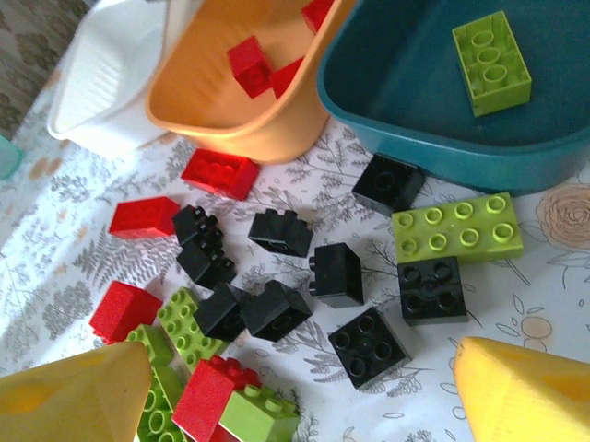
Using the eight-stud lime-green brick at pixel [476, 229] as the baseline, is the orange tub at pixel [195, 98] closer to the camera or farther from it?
farther
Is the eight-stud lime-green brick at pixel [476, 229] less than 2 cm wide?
no
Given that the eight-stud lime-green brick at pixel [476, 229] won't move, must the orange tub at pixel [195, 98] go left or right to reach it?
right
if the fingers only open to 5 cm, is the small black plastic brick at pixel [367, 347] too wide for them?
no
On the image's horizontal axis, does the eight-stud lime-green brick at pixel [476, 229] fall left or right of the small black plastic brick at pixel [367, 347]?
right
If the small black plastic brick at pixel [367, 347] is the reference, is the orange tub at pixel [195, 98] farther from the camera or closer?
farther
